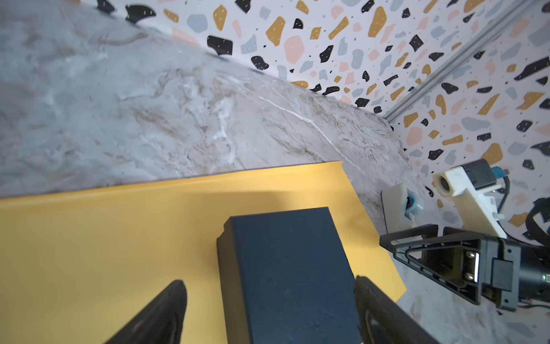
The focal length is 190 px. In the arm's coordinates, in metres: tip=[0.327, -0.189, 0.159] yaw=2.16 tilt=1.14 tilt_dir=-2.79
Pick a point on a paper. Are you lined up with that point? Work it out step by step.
Paper: at (94, 248)
Where the gripper would land if lowered vertically: (208, 306)
Gap right in the picture ≈ -0.114 m
Gap up in the picture ≈ 0.040 m
Picture right, in the arm's axes = (cos(yaw), sin(yaw)) = (cos(2.16), sin(2.16)) = (-0.556, 0.831)
Picture up, in the arm's axes = (-sin(yaw), cos(yaw)) = (-0.831, -0.556)
Move = gap right × picture right + gap up × picture up = -0.114 × (-0.556, 0.831) + 0.040 × (-0.831, -0.556) = (0.030, -0.117) m
Target = tip + move = (0.327, -0.189) + (0.030, -0.117) = (0.357, -0.306) m
Length of the move = √(0.030² + (-0.117)²) = 0.121 m
Lined up (within 0.02 m)? 0.121 ≥ 0.02, so no
